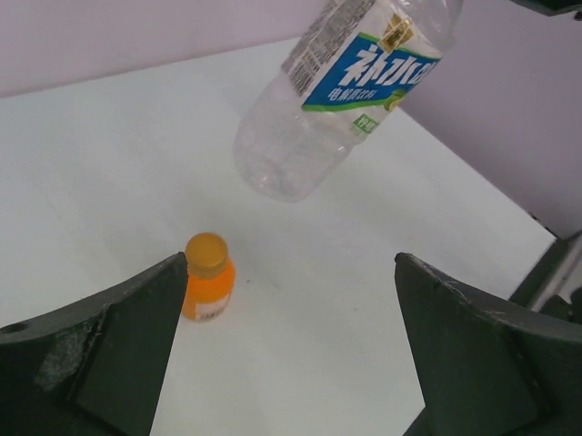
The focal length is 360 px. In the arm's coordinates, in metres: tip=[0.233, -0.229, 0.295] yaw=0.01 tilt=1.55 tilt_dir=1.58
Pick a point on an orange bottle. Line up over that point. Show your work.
Orange bottle: pixel (211, 267)
Spot straight below the gripper: (229, 403)
Offset right in the picture ≈ -0.037 m
Offset up in the picture ≈ 0.093 m
Picture right, in the arm's axes = (cos(yaw), sin(yaw)) = (cos(0.01), sin(0.01)) = (1.000, 0.010)
Picture up, in the arm's axes = (-sin(yaw), cos(yaw)) = (-0.010, 1.000)
Move = offset right × picture right + offset up × picture up = -0.037 × (1.000, 0.010) + 0.093 × (-0.010, 1.000) = (-0.038, 0.093) m
Goal = tip + move = (0.233, -0.229) + (-0.038, 0.093) = (0.195, -0.136) m
Distance to move = √((-0.038)² + 0.093²) = 0.100 m
Lined up to begin with (within 0.02 m)? 0.100 ≥ 0.02, so no
